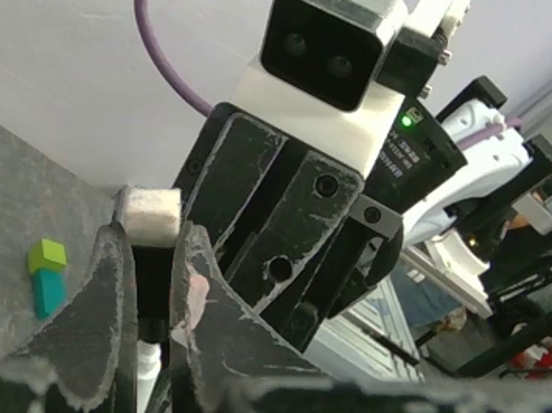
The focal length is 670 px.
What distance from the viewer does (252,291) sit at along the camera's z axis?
217mm

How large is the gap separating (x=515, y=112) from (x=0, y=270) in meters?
0.602

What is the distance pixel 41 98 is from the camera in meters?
0.739

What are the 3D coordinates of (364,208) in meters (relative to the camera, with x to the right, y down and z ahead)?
(0.030, 0.000, 0.250)

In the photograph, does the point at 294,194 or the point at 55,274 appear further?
the point at 55,274

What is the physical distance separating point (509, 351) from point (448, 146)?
141.41 inches

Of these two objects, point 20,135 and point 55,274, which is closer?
point 55,274

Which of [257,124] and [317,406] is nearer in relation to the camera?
[317,406]

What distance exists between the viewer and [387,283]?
50.89 inches

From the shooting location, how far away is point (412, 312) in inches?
63.41

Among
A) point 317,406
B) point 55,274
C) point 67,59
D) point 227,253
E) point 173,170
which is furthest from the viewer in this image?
point 173,170

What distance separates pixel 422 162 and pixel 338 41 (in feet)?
0.327

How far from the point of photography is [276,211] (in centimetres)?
22.7

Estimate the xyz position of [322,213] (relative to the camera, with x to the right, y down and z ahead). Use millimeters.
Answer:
(14, 2, 229)

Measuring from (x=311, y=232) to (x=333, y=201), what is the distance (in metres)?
0.013

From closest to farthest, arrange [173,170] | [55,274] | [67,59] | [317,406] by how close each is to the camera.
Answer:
[317,406] < [55,274] < [67,59] < [173,170]

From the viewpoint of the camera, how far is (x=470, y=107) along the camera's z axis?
526 mm

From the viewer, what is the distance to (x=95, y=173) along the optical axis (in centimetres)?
80.4

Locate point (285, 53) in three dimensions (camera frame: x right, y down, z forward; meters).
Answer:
(0.003, -0.056, 0.247)

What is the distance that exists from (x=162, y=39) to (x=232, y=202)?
534mm

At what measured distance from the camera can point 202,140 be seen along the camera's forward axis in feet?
0.796

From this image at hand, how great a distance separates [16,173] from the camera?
2.229 ft

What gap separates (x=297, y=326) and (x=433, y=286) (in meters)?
1.338
